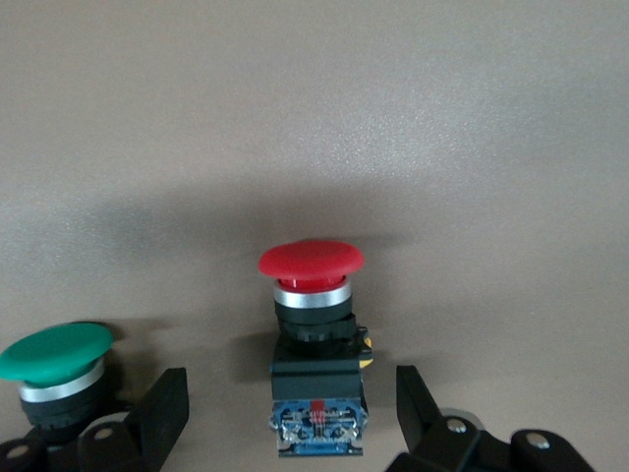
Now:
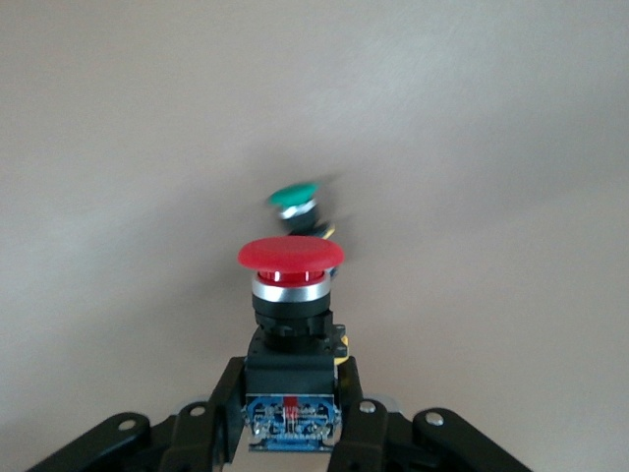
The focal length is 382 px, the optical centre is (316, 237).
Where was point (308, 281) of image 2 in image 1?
moved
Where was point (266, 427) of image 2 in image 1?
moved
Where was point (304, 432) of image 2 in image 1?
moved
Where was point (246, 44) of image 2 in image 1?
[38, 57]
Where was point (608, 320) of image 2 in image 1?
out of view
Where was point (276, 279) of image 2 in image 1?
moved
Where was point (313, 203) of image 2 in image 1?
[91, 379]
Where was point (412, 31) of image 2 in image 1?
[345, 108]
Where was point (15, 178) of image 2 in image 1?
out of view
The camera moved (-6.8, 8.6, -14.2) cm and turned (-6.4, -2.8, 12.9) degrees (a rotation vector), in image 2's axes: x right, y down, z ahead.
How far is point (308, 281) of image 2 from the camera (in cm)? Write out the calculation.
In image 1: it moved, so can't triangulate
Depth ~ 14.2 cm
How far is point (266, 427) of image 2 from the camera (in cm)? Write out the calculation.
In image 1: it moved, so can't triangulate
Depth ~ 14.2 cm
